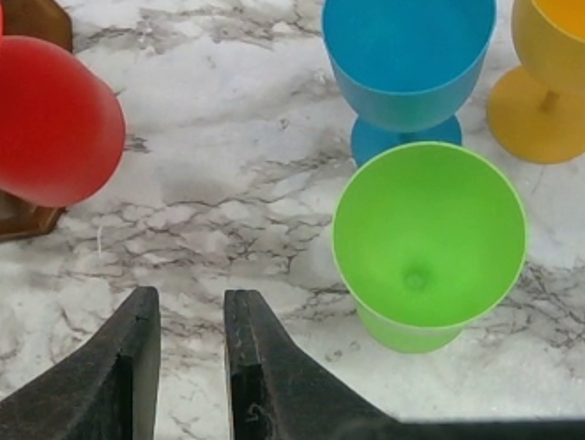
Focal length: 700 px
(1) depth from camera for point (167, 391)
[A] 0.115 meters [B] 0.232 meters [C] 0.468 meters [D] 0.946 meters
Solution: [C]
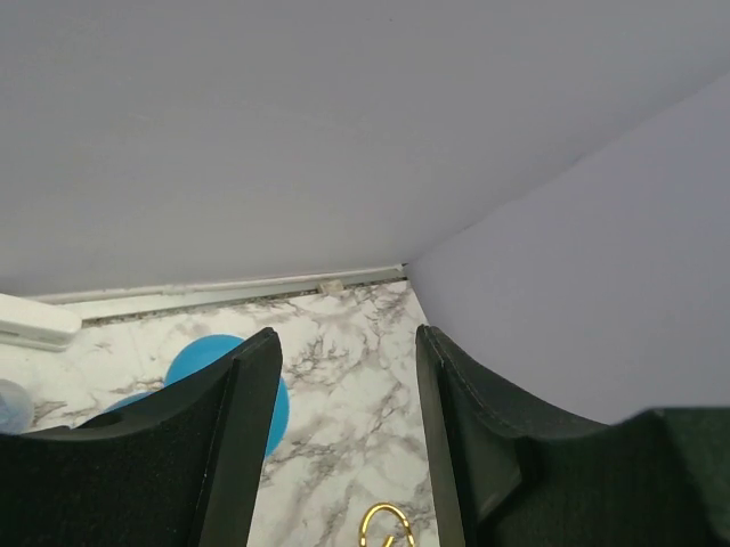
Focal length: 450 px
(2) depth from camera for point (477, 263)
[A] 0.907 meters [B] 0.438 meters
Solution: [A]
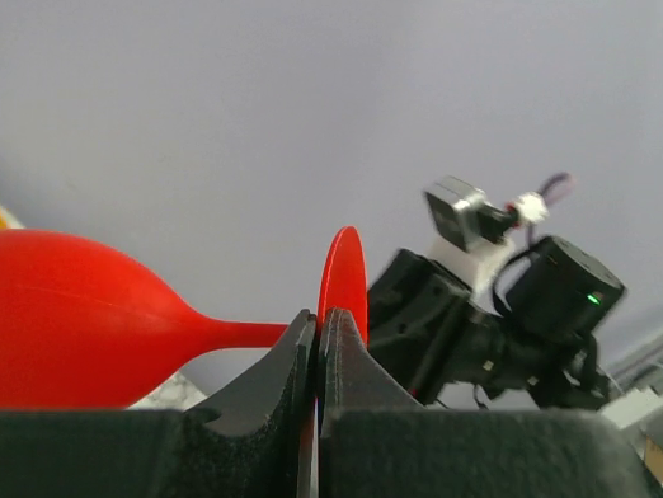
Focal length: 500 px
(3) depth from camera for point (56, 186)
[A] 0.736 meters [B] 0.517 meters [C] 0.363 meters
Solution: [A]
